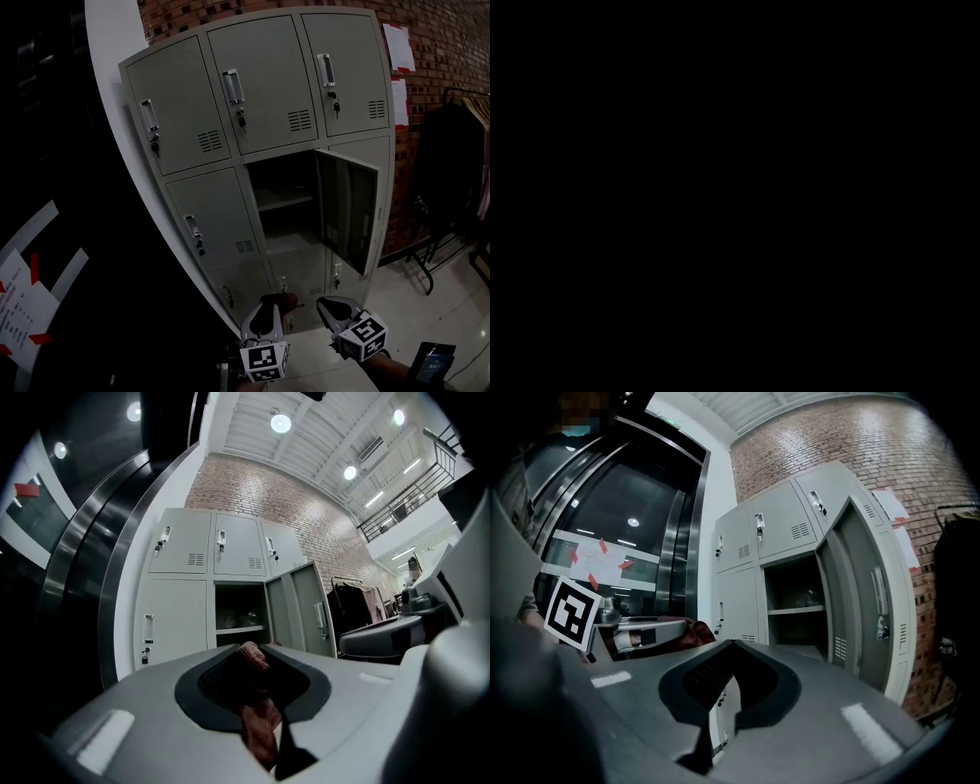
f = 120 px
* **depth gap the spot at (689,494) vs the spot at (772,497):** 12.7 inches
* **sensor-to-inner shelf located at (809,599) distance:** 18.2 inches
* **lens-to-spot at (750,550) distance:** 22.7 inches
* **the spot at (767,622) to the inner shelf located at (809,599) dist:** 8.3 inches
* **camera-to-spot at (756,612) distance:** 19.8 inches
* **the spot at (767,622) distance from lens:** 18.8 inches
